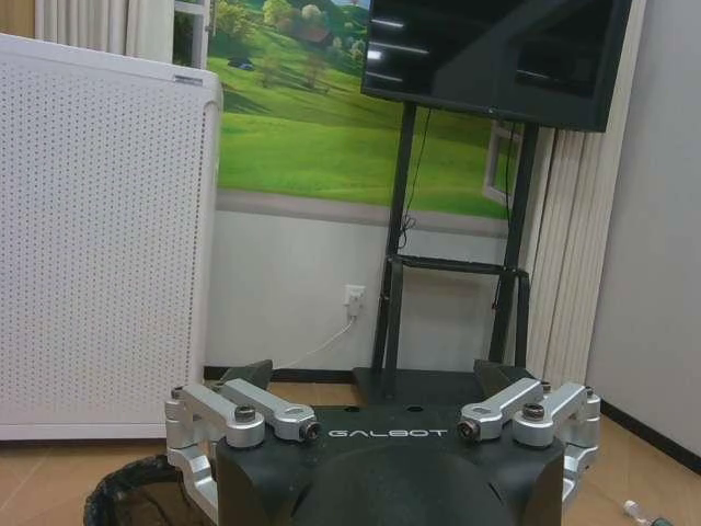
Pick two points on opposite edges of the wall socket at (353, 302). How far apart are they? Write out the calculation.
True size ~ 12.9 cm
Opposite edges: (352, 316), (355, 286)
Apparent size = sqrt((355 - 352)**2 + (316 - 286)**2) = 30 px
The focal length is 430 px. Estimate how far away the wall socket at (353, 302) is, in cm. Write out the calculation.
Depth = focal length * true size / apparent size = 430 * 12.9 / 30 = 184.9 cm
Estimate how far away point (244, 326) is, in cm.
174.9
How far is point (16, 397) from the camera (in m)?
1.102
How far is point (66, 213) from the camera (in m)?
1.059
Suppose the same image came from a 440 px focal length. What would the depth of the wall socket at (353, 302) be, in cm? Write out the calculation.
Depth = focal length * true size / apparent size = 440 * 12.9 / 30 = 189.2 cm
